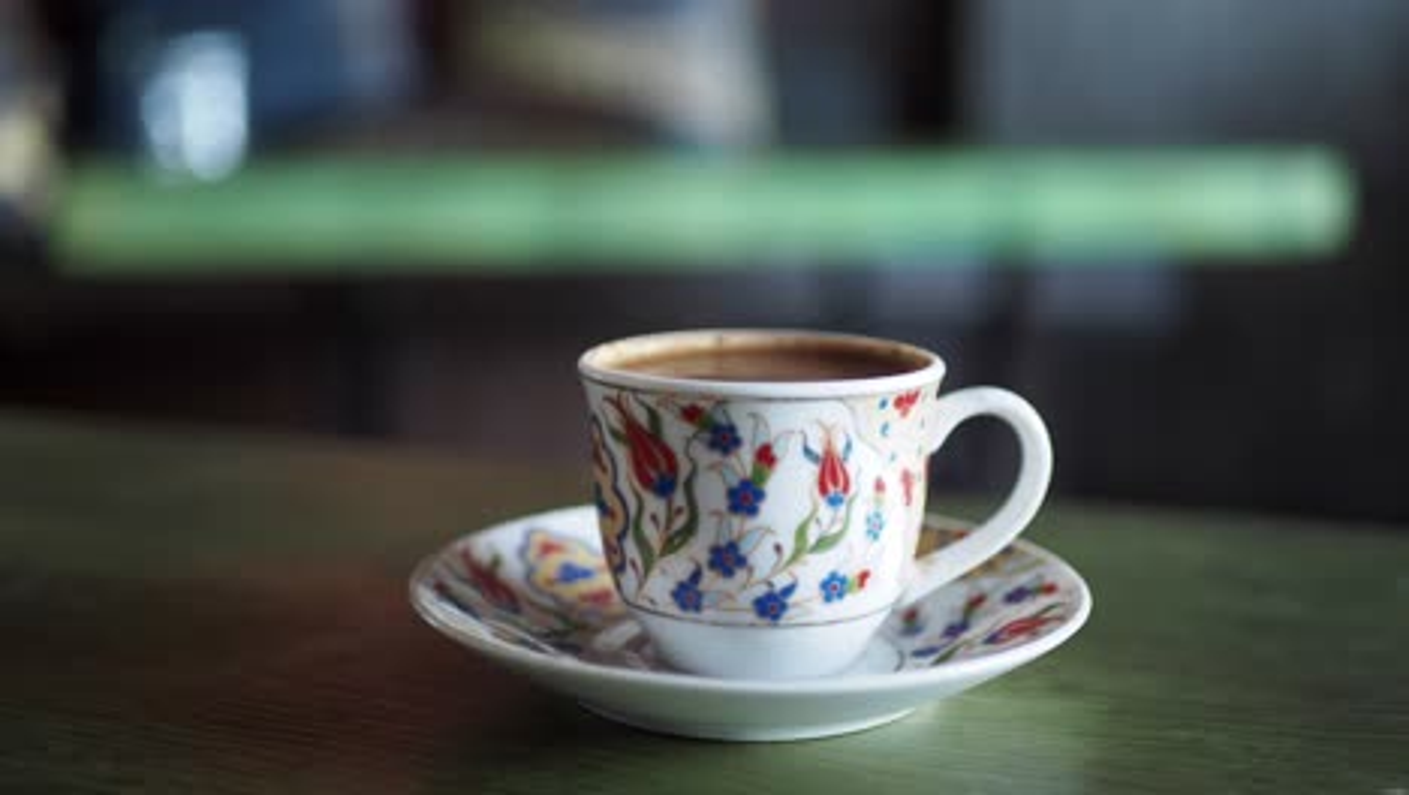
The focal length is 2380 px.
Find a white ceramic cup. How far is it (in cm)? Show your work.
Pixel: (784, 495)
Edge pixels: (597, 507), (1049, 477)
Size in the image = sqrt((1049 - 597)**2 + (507 - 477)**2) = 453 px
True size ~ 7.8 cm
Distance = focal length * true size / size in the image = 2380 * 7.8 / 453 = 41.0 cm
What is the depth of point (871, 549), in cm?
41.7
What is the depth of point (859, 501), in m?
0.41
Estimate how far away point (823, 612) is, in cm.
41.4
